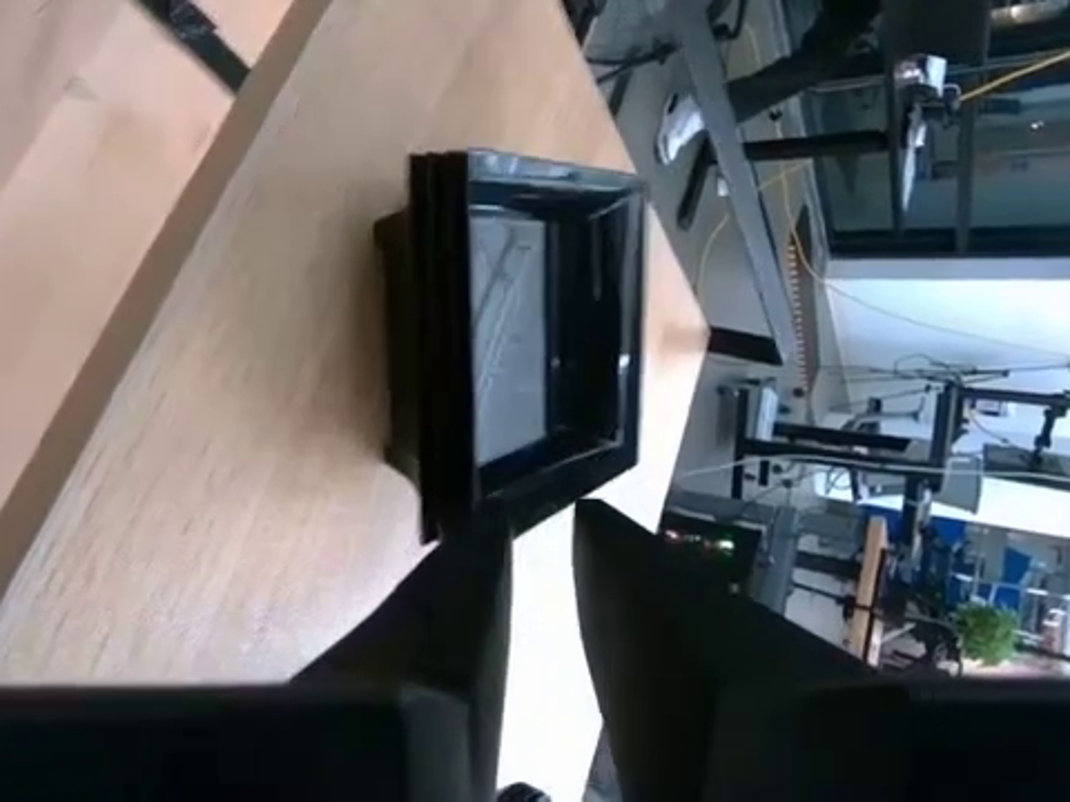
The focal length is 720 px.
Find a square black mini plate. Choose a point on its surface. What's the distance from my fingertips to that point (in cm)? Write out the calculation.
Where the fingertips would meet: pixel (553, 523), depth: about 10.9 cm
Square black mini plate: pixel (509, 246), depth: about 13.1 cm
Forward = object depth - fingertip depth = 13.1 - 10.9 = 2.2 cm
Right of the fingertips: about -0.6 cm
Down from the fingertips: about -4.6 cm
Distance = sqrt(forward^2 + right^2 + down^2) = sqrt(2.2^2 + (-0.6)^2 + (-4.6)^2) = 5.1 cm
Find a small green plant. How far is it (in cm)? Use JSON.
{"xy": [986, 624], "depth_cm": 265.1}
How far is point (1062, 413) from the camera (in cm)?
355.3
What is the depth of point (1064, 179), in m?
3.369
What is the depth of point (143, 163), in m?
0.235
